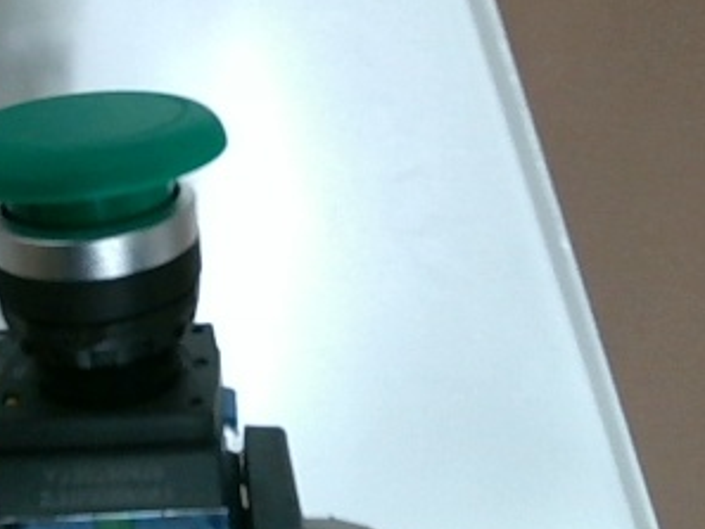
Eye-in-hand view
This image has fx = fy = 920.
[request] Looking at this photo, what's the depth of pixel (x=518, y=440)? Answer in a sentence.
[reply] From the lens, pixel (x=518, y=440) is about 30 cm away.
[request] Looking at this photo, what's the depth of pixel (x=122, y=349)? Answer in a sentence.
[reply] From the lens, pixel (x=122, y=349) is about 12 cm away.
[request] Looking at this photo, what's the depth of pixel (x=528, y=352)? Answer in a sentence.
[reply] From the lens, pixel (x=528, y=352) is about 29 cm away.
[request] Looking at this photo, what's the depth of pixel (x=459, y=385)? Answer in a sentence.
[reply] From the lens, pixel (x=459, y=385) is about 28 cm away.
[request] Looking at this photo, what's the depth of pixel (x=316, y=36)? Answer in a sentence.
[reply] From the lens, pixel (x=316, y=36) is about 24 cm away.
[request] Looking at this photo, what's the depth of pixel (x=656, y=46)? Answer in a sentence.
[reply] From the lens, pixel (x=656, y=46) is about 32 cm away.
